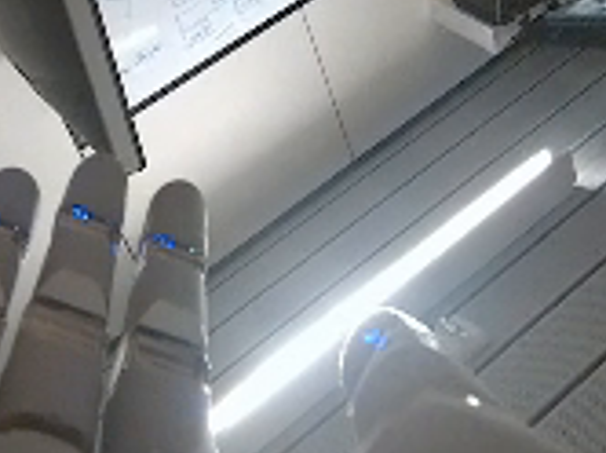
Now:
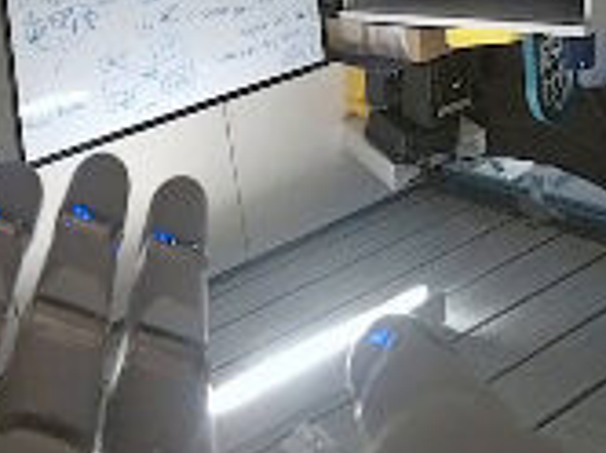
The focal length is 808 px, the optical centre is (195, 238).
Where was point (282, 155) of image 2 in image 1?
[371, 45]
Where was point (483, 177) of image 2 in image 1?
[591, 17]
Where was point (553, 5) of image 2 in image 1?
out of view
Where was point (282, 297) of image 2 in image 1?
[396, 192]
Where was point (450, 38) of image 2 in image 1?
out of view
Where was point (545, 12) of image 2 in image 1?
out of view
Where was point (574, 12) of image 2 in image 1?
out of view
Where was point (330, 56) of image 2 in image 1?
out of view
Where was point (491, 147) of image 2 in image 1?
out of view
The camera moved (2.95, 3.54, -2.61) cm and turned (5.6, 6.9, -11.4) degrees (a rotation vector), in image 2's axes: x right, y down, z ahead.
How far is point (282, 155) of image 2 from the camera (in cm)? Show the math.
Same point in image 1: (371, 45)
Lens distortion: small, but non-square pixels can throw off triangulation
Estimated depth ≈ 289.2 cm
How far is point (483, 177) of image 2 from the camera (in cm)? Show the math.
Same point in image 1: (591, 17)
Lens distortion: small, but non-square pixels can throw off triangulation
Estimated depth ≈ 304.7 cm
